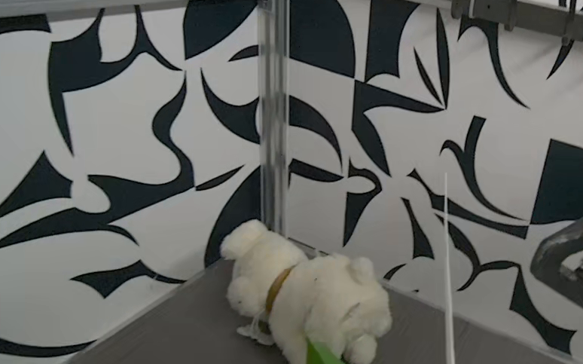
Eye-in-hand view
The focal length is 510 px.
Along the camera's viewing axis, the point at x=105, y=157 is 0.748 metres out.
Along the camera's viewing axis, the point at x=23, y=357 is 0.738 metres out.
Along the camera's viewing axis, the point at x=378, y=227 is 0.905 metres out.
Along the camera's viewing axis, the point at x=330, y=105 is 0.884 metres out.
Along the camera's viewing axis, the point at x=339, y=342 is 0.632 metres out.
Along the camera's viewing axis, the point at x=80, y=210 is 0.742 metres out.
